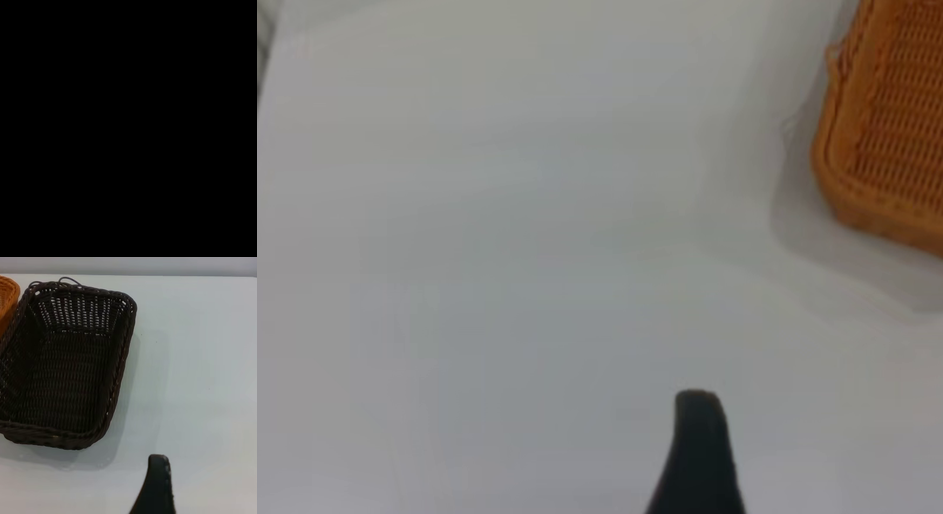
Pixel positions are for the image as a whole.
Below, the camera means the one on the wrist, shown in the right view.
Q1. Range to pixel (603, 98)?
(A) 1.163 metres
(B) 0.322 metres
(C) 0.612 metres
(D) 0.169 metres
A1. (C) 0.612 metres

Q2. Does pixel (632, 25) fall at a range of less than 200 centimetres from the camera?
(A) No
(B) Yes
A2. (B) Yes

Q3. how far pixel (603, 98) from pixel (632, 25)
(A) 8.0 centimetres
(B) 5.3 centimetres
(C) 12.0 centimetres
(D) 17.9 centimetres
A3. (A) 8.0 centimetres

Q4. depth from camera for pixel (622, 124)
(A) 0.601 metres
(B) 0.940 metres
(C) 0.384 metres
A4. (A) 0.601 metres

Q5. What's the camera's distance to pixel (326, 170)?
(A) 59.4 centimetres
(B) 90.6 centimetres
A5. (A) 59.4 centimetres

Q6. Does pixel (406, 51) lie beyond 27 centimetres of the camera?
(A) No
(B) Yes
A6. (B) Yes

